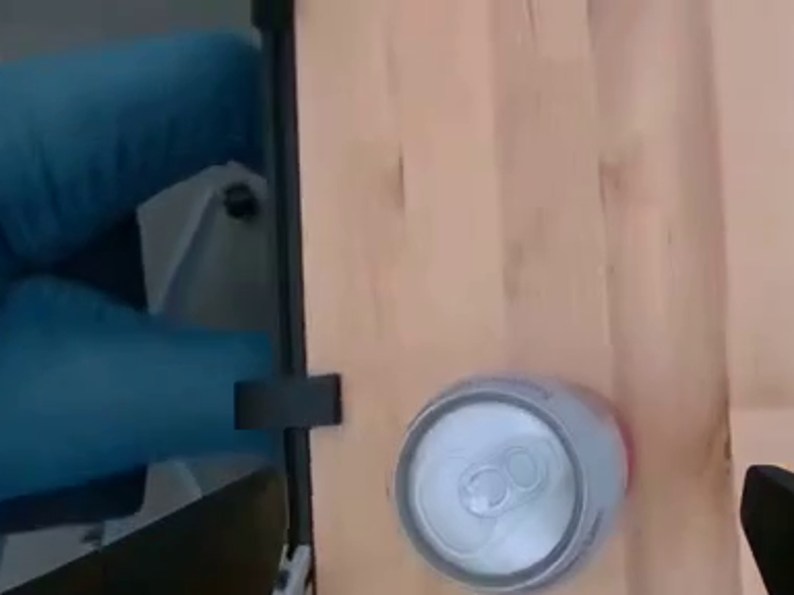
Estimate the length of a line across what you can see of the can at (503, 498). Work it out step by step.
Actual span ≈ 5.7 cm
Opposite edges: (474, 587), (543, 379)
Apparent span = √((543 − 474)² + (587 − 379)²) = 219 px
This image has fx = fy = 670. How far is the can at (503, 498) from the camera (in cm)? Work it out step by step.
Depth = focal length × actual span / apparent span = 670 × 5.7 / 219 = 17.4 cm
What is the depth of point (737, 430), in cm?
26.9
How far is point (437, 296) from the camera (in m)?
0.310
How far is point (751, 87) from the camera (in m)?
0.274
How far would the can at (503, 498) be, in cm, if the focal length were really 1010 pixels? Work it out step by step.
Depth = focal length × actual span / apparent span = 1010 × 5.7 / 219 = 26.3 cm
